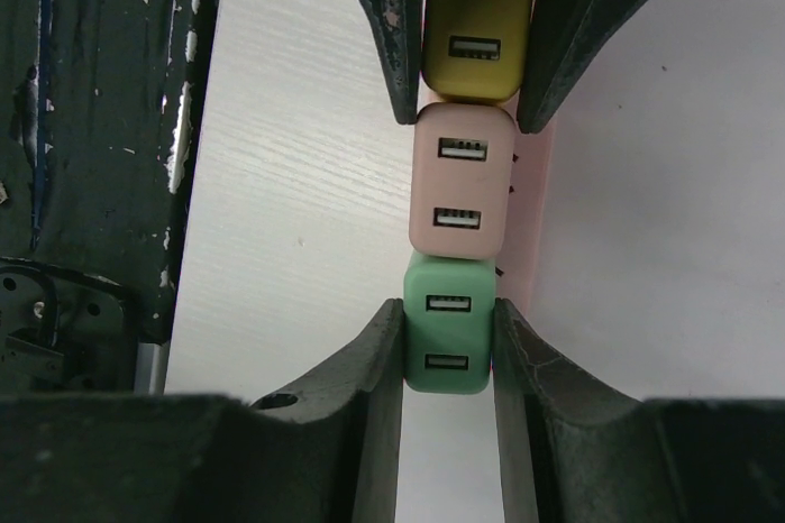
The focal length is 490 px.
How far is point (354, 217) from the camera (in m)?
0.207
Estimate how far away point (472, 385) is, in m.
0.140
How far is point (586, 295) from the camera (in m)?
0.207
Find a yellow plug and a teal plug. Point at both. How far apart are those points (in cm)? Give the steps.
Yellow plug: at (477, 12), depth ≈ 11.2 cm
Teal plug: at (447, 284), depth ≈ 13.2 cm
Gap in the image plane ≈ 6.5 cm
Depth gap = 13.2 − 11.2 = 2.0 cm
Total distance = √(gap in the image plane² + depth gap²) = √(6.5² + 2.0²) = 6.8 cm
